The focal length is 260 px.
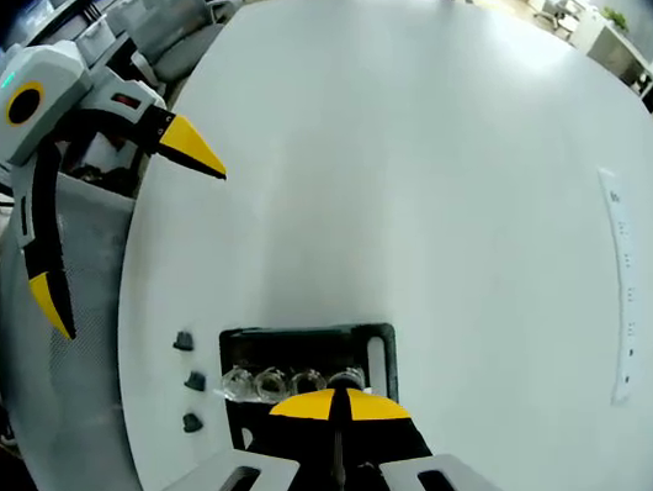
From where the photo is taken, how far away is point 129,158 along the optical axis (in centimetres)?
108.4

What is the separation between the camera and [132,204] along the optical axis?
25.0 centimetres

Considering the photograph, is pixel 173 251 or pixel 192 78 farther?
pixel 192 78

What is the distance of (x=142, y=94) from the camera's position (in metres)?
0.110

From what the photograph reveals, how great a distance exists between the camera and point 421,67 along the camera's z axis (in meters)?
0.249

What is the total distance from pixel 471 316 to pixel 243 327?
180 millimetres

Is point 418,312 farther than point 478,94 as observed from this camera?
No

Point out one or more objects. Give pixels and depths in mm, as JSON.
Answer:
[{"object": "vials", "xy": [277, 383], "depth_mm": 132}]

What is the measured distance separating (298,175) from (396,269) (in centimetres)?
11.4

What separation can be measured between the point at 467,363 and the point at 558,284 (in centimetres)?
12.0

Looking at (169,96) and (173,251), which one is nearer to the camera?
(173,251)

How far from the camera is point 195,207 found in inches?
9.05

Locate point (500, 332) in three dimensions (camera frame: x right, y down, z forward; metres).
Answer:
(0.140, 0.067, 0.168)

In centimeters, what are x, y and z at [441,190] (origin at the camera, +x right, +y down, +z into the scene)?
(9.7, -4.8, 20.4)

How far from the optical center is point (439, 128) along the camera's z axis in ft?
0.725

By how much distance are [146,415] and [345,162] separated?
1.064ft

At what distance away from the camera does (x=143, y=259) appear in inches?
8.85

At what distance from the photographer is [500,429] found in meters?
0.144
